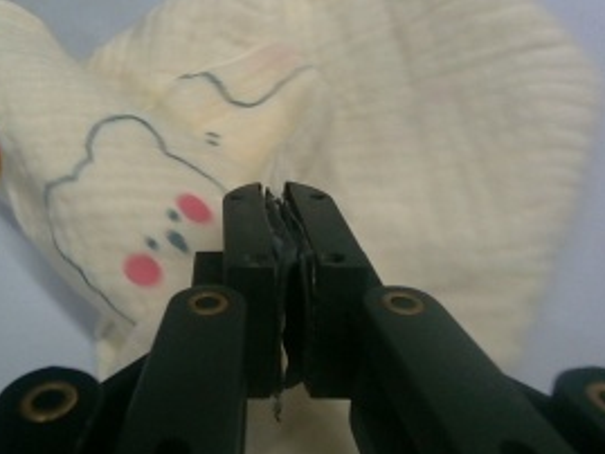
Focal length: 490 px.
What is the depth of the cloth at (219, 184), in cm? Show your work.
True span ≈ 18.9 cm
Edge pixels: (18, 219), (592, 122)
Span in pixels = √((592 − 18)² + (219 − 122)²) = 582 px
Distance = focal length × true span / span in pixels = 490 × 18.9 / 582 = 15.9 cm
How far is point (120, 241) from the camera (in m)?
0.116
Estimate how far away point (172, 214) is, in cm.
12.3
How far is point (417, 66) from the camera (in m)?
0.174
